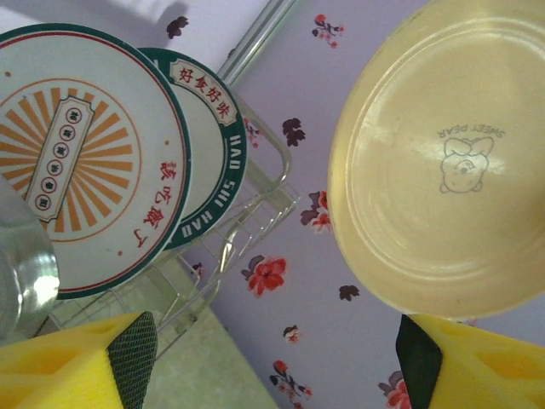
Would cropping away the left half of this picture keep the orange-sunburst plate at (77,162) in view?
1: yes 2: no

2

Should a centred tool travel towards or away from the left side of the frame to grab the orange-sunburst plate at (77,162)?
1: towards 2: away from

1

